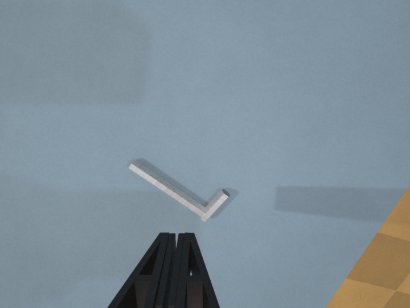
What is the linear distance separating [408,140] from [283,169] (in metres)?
0.06

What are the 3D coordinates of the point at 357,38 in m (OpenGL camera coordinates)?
(0.065, 0.049, -0.107)

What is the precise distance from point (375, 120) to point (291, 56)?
0.05 m

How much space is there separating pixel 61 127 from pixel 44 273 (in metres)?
0.10

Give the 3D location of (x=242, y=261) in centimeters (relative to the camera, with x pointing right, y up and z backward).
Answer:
(2.2, -6.4, -14.9)

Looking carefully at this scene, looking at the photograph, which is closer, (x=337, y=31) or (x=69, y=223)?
(x=337, y=31)

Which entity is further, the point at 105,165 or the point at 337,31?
the point at 105,165

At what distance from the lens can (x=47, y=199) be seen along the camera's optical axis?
0.444 ft

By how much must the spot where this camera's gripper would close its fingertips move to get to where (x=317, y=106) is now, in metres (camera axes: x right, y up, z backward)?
(0.063, 0.057, -0.023)

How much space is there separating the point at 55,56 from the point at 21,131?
4.2 cm

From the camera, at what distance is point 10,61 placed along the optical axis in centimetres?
11.1

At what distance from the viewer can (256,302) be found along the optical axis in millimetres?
161

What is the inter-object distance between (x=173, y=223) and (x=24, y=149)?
0.09 metres

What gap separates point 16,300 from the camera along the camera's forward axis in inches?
6.39

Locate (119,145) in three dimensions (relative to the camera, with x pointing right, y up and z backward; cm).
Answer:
(-4.3, 0.4, -12.4)

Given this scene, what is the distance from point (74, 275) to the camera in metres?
0.15

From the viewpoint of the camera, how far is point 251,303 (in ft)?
0.53

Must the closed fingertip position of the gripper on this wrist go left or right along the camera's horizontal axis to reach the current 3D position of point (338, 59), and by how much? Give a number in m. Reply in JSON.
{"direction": "right", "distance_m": 0.069}

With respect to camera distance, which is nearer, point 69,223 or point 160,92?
point 160,92

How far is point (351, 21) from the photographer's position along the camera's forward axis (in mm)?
104

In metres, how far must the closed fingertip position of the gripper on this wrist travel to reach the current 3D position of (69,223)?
0.08

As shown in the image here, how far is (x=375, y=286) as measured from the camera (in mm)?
157

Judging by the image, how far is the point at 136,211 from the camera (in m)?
0.14

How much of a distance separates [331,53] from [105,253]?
15.9 cm
